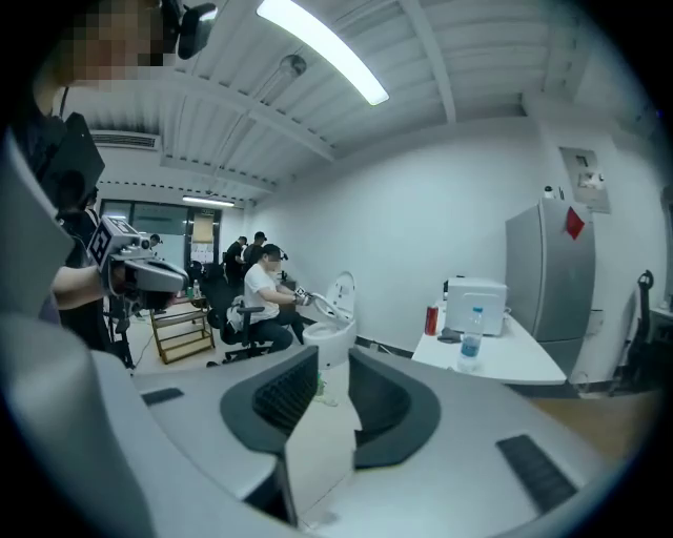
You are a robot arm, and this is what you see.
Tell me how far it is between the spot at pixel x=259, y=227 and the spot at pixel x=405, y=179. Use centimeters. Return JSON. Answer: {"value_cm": 355.3}
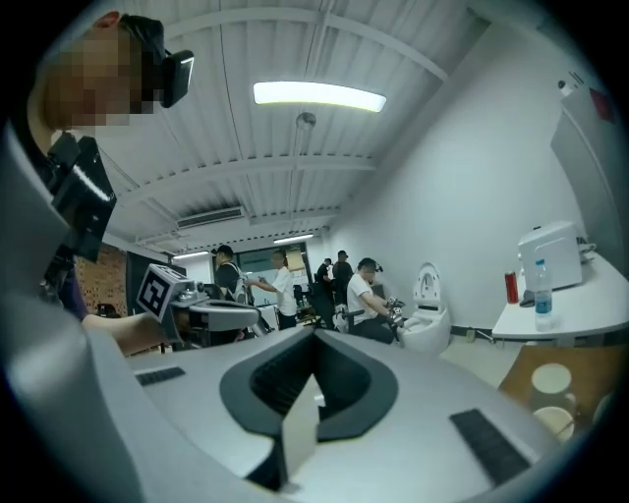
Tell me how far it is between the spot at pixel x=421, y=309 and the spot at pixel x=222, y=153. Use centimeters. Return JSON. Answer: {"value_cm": 316.4}
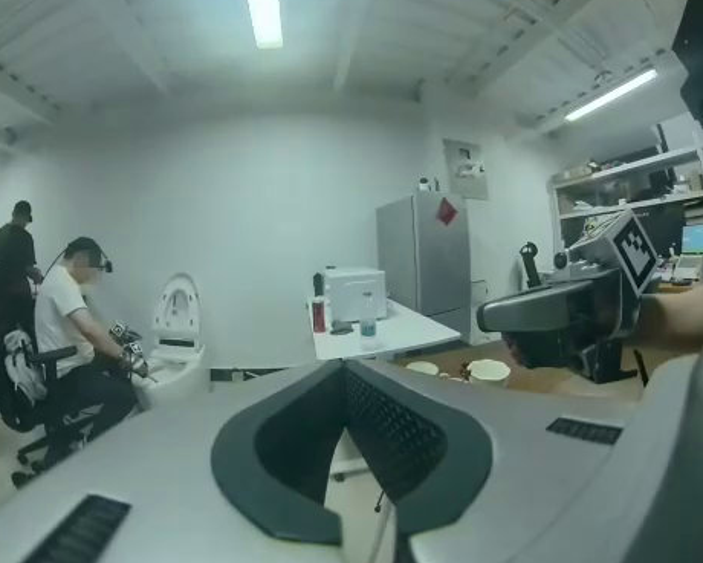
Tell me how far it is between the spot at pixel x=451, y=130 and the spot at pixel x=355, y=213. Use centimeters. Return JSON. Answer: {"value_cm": 133.0}
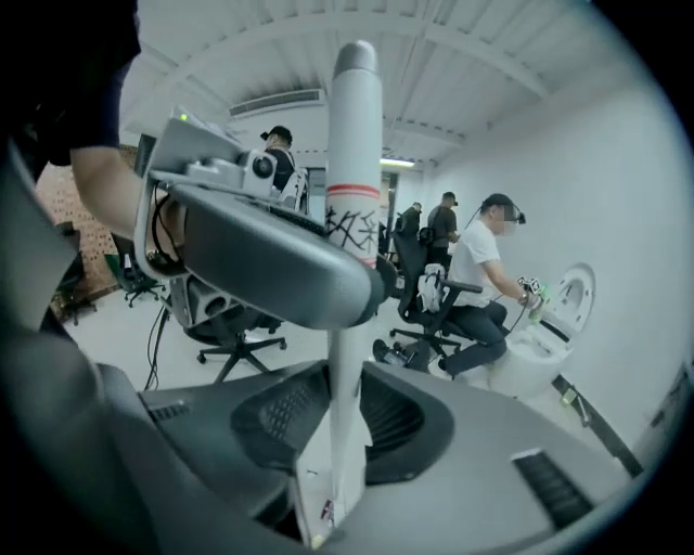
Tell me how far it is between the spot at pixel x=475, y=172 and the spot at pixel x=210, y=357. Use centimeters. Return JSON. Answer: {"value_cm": 397.3}
